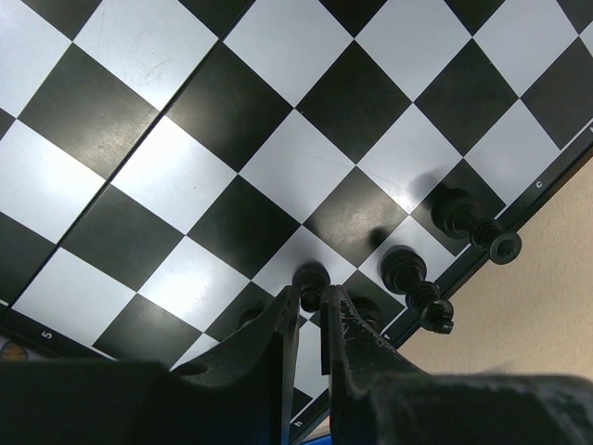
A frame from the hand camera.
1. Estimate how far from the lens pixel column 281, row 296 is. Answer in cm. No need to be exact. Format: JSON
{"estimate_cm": 13}
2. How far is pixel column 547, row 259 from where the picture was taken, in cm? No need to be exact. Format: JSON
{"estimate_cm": 20}
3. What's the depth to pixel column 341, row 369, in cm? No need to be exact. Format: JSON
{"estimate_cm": 7}
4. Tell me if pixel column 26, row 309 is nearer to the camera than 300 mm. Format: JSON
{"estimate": true}
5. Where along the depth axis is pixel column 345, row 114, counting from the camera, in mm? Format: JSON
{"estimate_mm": 146}
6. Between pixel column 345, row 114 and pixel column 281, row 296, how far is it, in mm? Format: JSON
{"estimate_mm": 70}
